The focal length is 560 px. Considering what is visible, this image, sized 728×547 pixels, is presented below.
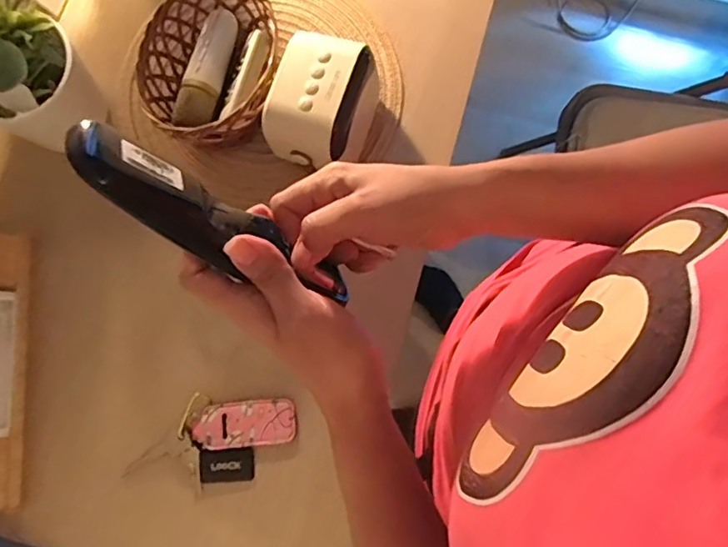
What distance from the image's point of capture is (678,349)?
208 millimetres

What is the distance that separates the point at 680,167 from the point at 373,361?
0.208 meters

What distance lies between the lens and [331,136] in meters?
0.486

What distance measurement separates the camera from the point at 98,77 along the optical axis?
1.875 feet

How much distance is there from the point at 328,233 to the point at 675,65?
52.92 inches

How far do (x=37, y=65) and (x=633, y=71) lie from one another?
1.267 m

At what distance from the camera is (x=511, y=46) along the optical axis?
1.307 metres

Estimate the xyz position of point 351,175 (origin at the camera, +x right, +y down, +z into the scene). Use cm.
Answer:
(-0.7, -5.5, 31.4)

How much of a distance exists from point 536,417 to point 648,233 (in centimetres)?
10.4

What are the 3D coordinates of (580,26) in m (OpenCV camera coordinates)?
(0.509, -0.582, 1.313)

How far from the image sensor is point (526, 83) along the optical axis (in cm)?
131.0

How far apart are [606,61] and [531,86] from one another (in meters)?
0.189

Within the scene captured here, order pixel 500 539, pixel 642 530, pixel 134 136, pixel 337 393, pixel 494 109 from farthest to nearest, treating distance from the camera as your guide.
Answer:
pixel 494 109 > pixel 134 136 > pixel 337 393 > pixel 500 539 > pixel 642 530

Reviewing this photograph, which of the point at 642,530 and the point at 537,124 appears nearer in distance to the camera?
the point at 642,530

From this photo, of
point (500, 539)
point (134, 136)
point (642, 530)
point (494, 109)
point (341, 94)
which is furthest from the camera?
point (494, 109)

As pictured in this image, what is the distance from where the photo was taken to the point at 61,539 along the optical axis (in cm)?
44.0

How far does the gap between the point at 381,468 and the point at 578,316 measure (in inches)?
5.41

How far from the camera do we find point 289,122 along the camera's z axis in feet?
1.584

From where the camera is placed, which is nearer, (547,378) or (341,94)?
(547,378)

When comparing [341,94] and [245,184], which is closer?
[341,94]

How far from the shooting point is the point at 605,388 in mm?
218

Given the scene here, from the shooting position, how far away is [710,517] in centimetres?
17.4

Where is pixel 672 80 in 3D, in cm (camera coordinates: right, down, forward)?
(72.5, -45.3, 130.9)
